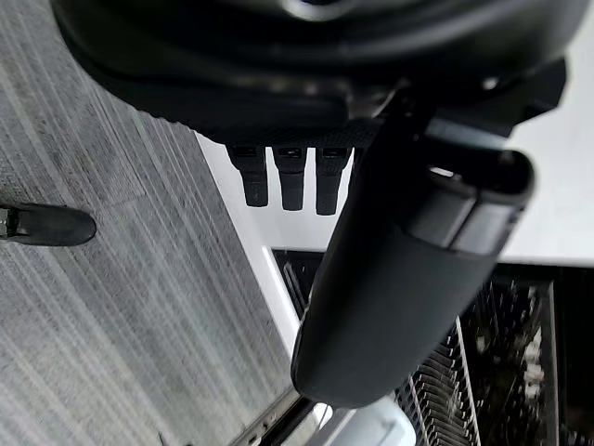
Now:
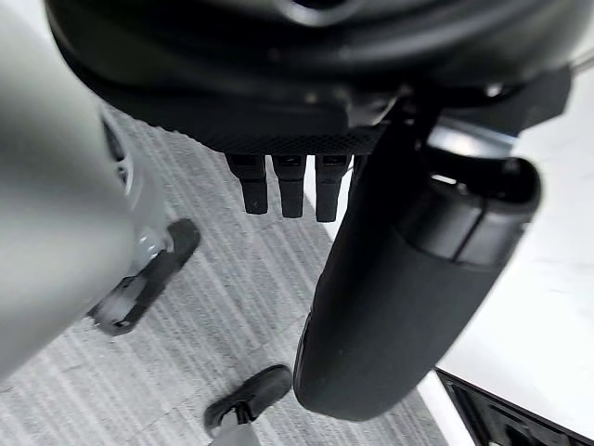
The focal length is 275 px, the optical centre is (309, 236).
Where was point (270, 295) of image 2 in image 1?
[103, 160]
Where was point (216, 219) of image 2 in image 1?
[40, 49]
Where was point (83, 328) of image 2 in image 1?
out of view
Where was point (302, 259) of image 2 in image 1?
[151, 133]
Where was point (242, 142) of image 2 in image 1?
on the gripper
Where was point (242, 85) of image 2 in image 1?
on the gripper
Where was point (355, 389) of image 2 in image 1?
on the gripper
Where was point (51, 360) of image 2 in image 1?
out of view
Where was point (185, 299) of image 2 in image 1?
out of view
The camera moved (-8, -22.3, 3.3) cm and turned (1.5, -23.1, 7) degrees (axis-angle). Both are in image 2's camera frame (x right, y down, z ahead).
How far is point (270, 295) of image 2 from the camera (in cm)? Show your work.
Same point in image 1: (103, 160)
Lens distortion: small
Without the rotation = (103, 160) rotated by (-1.5, 23.1, -7) degrees = (237, 196)
Disparity in y = 196 - 295 = -99 px
Pixels from centre = 196 - 236 = -40 px
Depth = (focal length · move down - pixels from centre · move ahead) / disparity = (275 · (-22.3) - (-40) · 3.3) / (-99) = (-6132.5 - (-132)) / (-99) = -6000.5 / (-99) = 60.6 cm
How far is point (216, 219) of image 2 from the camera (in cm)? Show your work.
Same point in image 1: (40, 49)
Lens distortion: too large to triangulate
Depth by eye ≈ 58.0 cm
